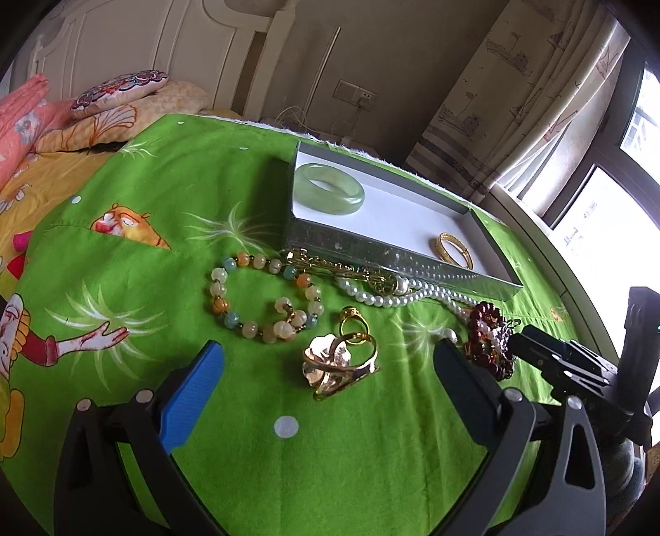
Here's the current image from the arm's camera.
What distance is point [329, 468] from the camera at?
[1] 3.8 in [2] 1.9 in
[1] 3.8 in
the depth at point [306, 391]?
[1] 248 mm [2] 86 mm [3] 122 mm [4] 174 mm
[3] 122 mm
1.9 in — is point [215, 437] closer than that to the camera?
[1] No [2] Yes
[1] No
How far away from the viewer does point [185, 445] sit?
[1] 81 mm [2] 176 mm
[1] 81 mm
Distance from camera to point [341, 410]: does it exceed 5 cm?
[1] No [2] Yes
[2] Yes
